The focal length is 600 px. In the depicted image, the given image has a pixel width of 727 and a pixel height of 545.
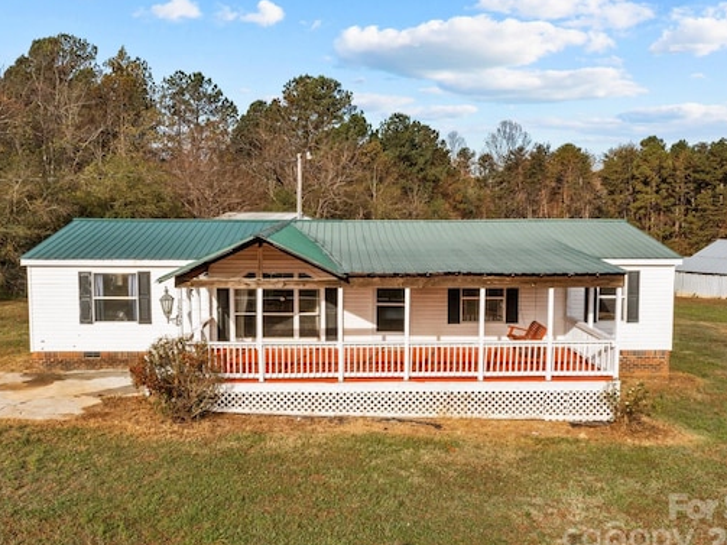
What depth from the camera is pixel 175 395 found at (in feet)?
35.7

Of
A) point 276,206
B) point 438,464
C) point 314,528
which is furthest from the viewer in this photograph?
point 276,206

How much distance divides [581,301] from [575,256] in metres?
2.85

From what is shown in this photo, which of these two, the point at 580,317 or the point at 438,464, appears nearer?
the point at 438,464

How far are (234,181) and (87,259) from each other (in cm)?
2270

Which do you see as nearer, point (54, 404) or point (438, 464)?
point (438, 464)

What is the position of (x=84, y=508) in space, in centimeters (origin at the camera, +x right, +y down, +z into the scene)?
(-355, 300, 764)

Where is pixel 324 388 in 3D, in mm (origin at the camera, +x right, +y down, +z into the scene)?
(-752, 2220, 11570)

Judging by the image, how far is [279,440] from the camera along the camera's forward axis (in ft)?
33.5

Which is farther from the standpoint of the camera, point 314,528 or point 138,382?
point 138,382

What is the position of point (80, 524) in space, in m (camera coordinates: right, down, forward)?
(-3.43, 3.04, 7.25)

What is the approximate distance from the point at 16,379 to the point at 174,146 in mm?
30090

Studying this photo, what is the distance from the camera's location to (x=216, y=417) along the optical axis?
37.0ft

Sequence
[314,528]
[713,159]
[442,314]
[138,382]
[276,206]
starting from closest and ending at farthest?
1. [314,528]
2. [138,382]
3. [442,314]
4. [276,206]
5. [713,159]

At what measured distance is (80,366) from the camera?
14.6 m

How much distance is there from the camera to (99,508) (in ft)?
25.1

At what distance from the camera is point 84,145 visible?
38.5 metres

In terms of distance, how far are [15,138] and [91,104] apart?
37.6ft

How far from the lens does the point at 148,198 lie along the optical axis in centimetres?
2804

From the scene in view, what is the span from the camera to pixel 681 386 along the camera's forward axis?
14.2 meters

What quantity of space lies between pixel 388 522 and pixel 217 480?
2.61 meters

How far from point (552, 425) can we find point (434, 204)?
1331 inches

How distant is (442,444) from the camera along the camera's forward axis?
10.2 m
